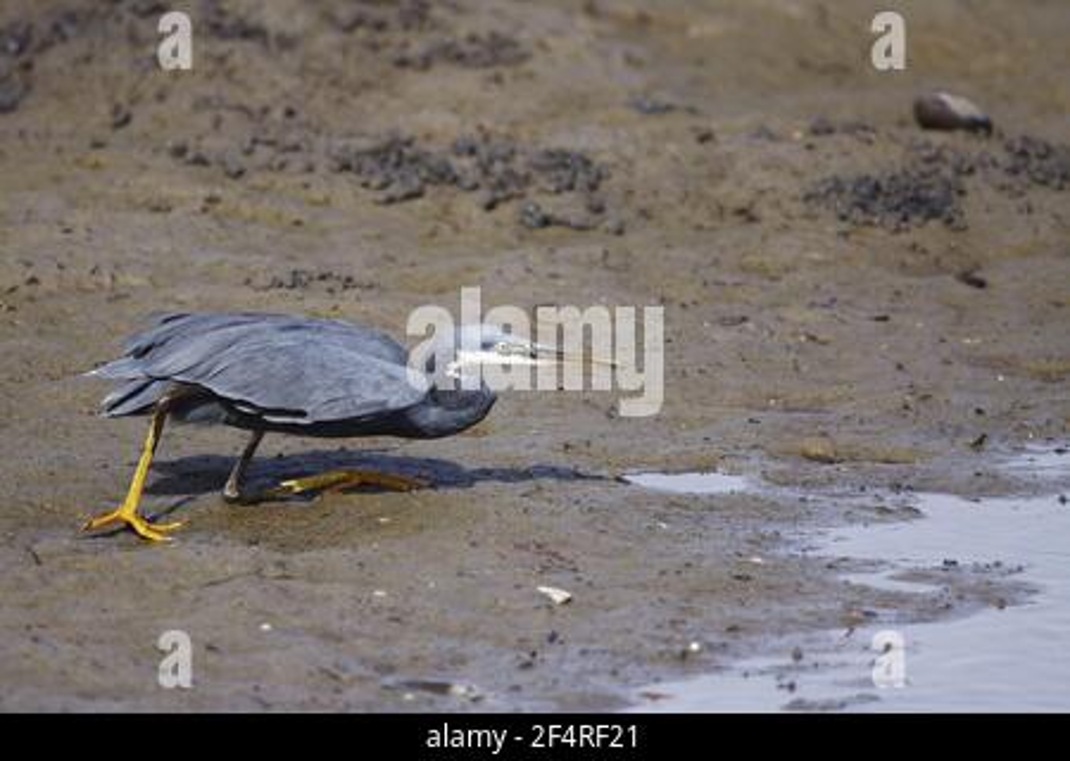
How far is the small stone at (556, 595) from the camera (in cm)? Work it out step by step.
Endpoints: (536, 589), (571, 600)
Actual span ≈ 13.5 cm
Apparent span = √((571 − 536)² + (600 − 589)²) = 37 px
Focal length ≈ 1910 px
Distance from the camera = focal length × actual span / apparent span = 1910 × 13.5 / 37 = 696.9 cm
